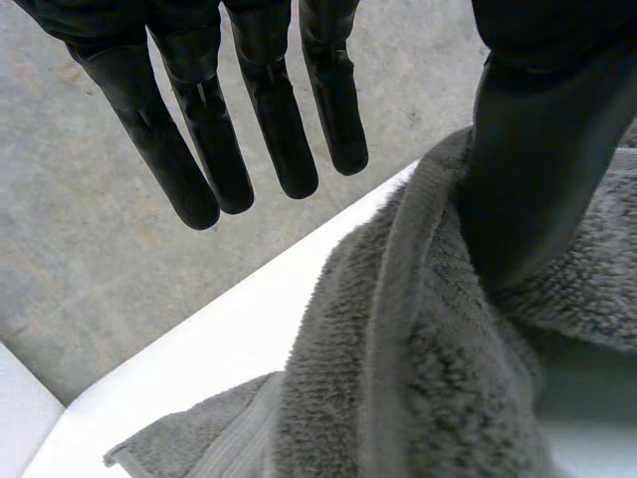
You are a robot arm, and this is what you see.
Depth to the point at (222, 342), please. Close to 48.4 cm.
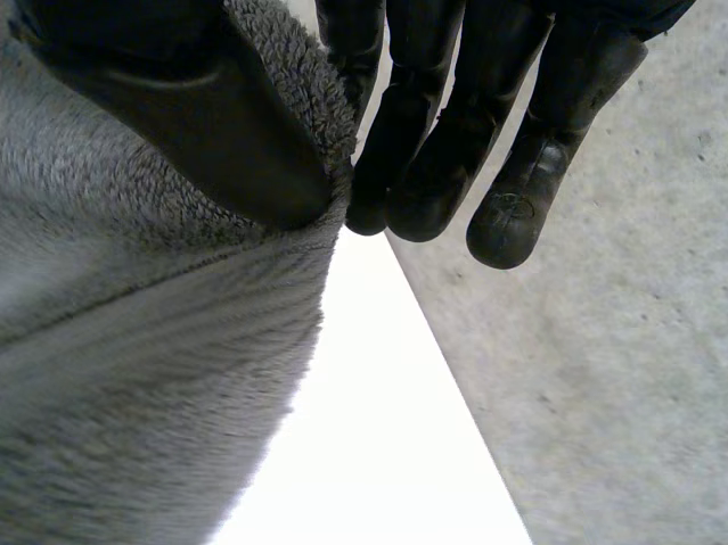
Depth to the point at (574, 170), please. Close to 56.0 cm.
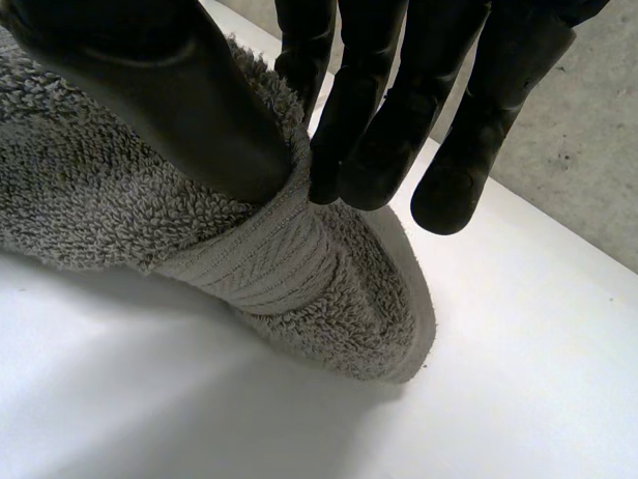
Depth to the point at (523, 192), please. Close to 60.0 cm.
